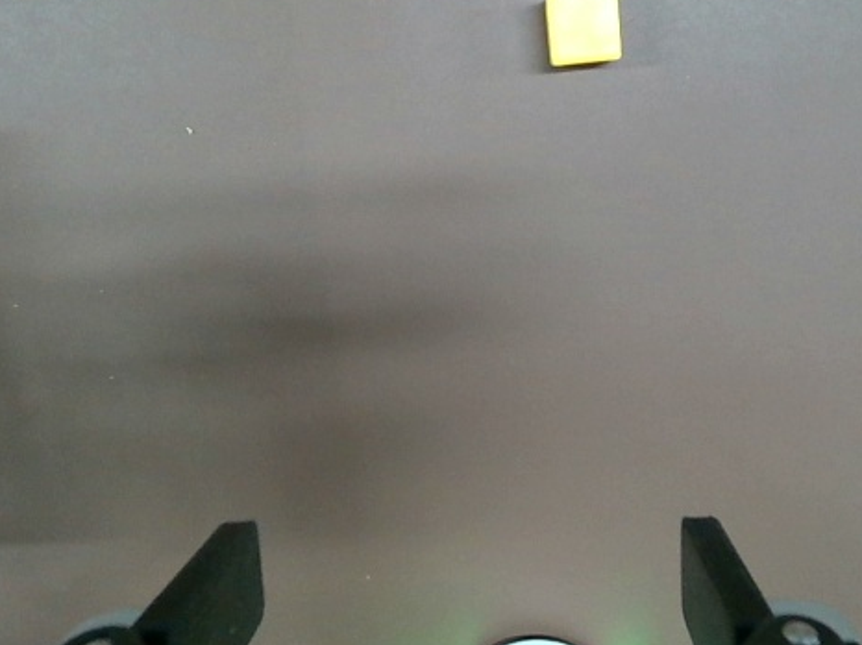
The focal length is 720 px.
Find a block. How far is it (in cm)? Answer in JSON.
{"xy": [583, 24], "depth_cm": 51.2}
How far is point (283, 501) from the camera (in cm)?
66.9
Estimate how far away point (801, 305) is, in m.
0.604
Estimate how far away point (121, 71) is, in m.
0.564
